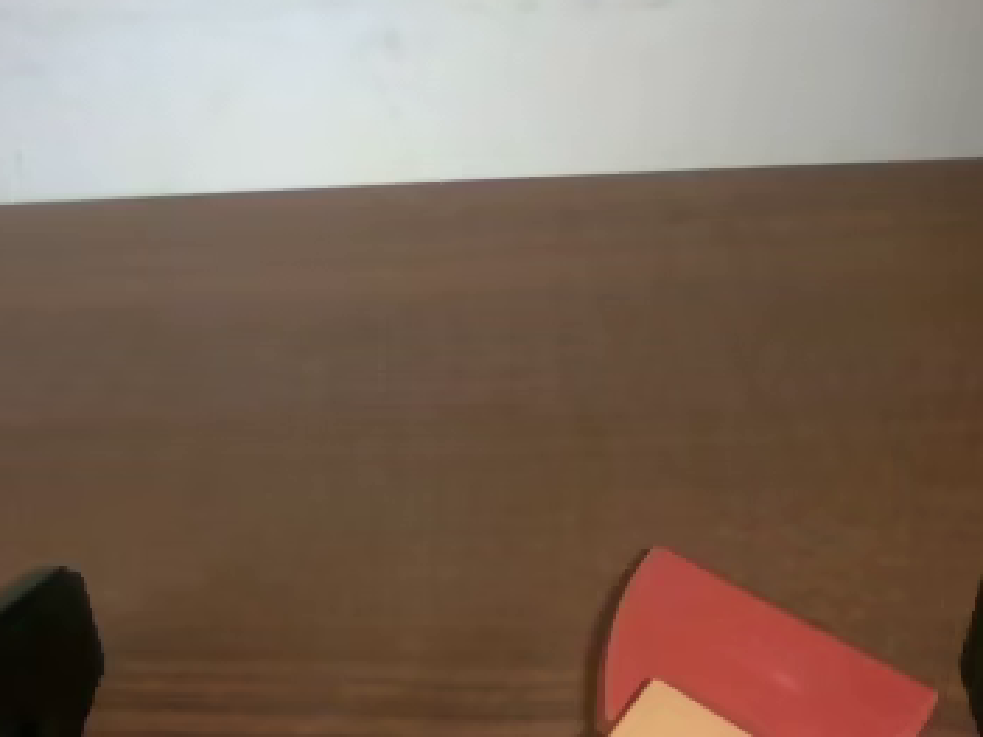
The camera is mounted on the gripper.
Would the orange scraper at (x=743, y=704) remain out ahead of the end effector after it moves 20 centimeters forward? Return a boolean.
False
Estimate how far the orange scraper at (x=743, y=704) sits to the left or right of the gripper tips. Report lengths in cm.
6.3 centimeters to the right.
